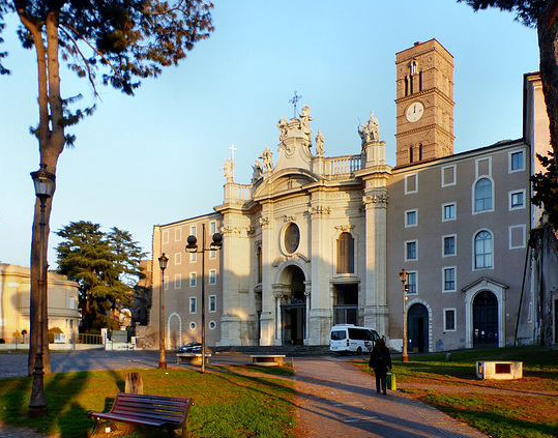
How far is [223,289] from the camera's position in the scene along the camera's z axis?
5495 centimetres

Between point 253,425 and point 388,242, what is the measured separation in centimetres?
3501

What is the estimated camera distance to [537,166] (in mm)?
35306

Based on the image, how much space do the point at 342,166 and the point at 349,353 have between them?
54.4ft

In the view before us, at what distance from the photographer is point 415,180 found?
141 ft

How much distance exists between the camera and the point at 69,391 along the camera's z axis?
1481cm

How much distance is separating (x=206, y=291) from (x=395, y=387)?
44.2 metres

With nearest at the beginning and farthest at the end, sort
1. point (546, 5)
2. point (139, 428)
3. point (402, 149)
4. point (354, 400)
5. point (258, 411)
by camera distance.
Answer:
point (139, 428), point (258, 411), point (354, 400), point (546, 5), point (402, 149)

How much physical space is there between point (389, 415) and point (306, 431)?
238 cm

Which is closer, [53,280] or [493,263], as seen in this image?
[493,263]

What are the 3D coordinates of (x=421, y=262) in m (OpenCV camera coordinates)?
(10.06, 3.06, 41.99)

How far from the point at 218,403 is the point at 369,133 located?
36.0m

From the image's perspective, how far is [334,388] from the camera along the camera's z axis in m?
17.0

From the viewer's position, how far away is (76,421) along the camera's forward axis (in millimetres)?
10844

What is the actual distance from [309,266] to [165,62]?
29.0 meters

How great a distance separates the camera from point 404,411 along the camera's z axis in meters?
12.4

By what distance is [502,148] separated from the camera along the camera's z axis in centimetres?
3808

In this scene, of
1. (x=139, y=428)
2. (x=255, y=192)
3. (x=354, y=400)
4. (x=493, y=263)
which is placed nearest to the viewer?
(x=139, y=428)

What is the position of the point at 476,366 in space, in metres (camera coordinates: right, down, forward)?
(6.10, 4.54, 18.31)

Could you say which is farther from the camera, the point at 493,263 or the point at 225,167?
the point at 225,167

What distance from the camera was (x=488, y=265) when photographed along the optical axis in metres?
38.2

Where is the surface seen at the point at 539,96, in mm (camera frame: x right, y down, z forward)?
(15171, -7098, 34852)

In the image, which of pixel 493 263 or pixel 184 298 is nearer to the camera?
pixel 493 263
